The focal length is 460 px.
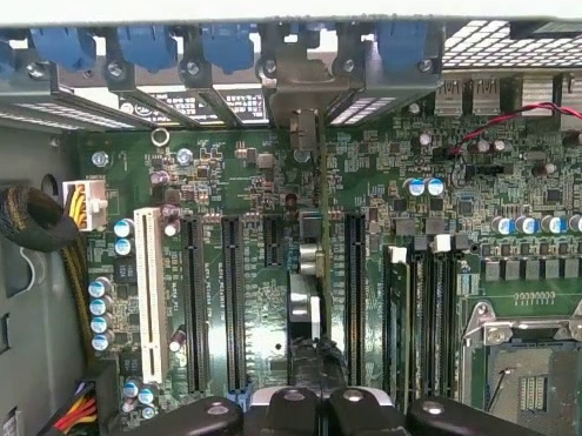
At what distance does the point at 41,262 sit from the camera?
19.8 cm

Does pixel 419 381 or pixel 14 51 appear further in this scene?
pixel 419 381

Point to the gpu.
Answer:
(309, 282)

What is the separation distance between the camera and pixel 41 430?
7.62 inches

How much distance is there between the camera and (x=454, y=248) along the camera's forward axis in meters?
0.222

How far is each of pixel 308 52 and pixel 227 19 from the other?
0.044 meters

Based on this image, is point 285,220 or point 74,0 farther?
point 285,220

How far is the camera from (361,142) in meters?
0.232

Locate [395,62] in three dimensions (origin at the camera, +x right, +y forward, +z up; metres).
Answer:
(0.026, 0.116, 0.039)

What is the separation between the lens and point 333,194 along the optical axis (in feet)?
0.768

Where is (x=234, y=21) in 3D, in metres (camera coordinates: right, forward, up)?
(-0.010, 0.081, 0.035)

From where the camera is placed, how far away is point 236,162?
23.1 cm

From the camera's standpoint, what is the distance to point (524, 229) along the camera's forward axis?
23.0cm

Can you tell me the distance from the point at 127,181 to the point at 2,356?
94 millimetres

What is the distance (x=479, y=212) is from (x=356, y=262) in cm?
6.8

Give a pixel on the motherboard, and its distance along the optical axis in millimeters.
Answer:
[269,199], 233 millimeters

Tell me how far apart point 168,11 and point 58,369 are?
19.6cm

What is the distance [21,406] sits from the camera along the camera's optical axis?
0.617 ft

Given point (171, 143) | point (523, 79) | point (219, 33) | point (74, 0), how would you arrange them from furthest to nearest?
point (171, 143), point (523, 79), point (219, 33), point (74, 0)
